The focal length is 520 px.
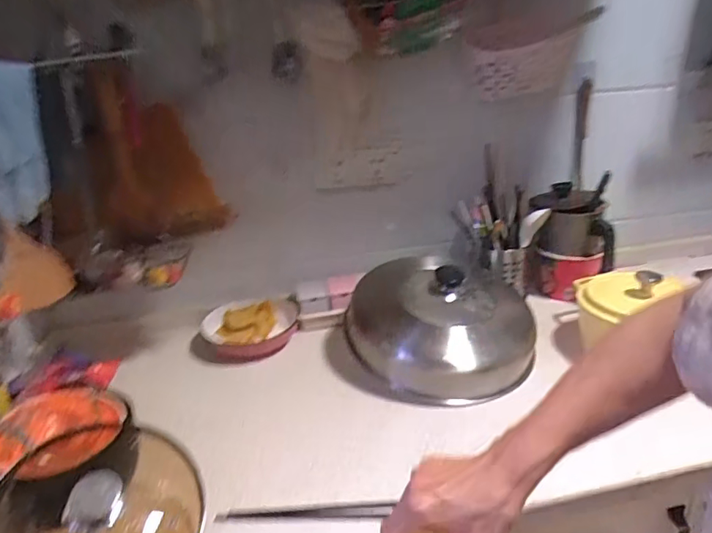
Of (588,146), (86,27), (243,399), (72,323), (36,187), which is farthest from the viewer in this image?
(588,146)

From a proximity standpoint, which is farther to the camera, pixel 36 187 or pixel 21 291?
pixel 21 291

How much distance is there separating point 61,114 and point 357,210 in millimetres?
578

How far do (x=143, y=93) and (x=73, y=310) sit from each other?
0.471m

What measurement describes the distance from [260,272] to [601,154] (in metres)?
0.864

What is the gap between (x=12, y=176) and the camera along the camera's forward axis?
62.8 centimetres

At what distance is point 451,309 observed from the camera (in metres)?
0.909

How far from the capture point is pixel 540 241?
1047mm

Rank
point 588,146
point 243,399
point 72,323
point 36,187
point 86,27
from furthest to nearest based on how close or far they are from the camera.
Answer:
point 588,146 > point 72,323 > point 243,399 > point 86,27 > point 36,187

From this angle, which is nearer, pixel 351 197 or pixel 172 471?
pixel 172 471

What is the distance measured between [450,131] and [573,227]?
314 mm

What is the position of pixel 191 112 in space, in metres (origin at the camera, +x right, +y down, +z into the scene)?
(-0.332, -0.312, 1.047)

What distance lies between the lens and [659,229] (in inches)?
49.47

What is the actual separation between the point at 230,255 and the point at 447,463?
832mm

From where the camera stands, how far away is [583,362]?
0.421 meters

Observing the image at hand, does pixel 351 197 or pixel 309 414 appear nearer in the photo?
pixel 309 414

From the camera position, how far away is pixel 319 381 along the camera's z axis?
89.0 centimetres

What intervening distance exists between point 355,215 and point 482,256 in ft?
0.936

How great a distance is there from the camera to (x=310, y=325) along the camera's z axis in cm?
103.8

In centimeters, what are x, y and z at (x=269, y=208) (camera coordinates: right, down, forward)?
(-18.4, -12.3, 109.7)

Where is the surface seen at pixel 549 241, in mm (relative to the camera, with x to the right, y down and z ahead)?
(390, -50, 1047)

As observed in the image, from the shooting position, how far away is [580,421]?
397 millimetres

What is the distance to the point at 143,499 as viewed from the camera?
69.4 centimetres
